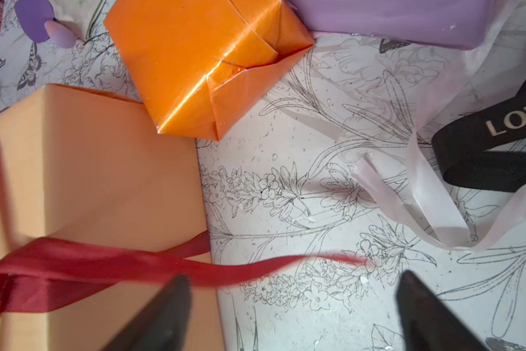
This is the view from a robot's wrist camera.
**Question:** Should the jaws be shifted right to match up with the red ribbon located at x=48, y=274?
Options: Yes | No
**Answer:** No

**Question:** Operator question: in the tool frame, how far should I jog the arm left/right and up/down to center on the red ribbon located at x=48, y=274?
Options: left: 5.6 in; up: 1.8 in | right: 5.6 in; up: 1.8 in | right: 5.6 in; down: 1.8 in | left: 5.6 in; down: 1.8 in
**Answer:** left: 5.6 in; down: 1.8 in

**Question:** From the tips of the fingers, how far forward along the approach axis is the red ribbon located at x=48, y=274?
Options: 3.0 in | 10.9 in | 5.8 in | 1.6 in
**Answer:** 1.6 in

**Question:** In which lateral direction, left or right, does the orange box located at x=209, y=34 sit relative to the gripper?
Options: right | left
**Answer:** left

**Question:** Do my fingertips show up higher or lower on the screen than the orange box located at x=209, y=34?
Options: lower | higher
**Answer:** lower

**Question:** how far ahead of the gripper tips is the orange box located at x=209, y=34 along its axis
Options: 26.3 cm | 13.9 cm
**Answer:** 13.9 cm

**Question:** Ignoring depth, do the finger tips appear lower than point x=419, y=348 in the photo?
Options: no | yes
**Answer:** no

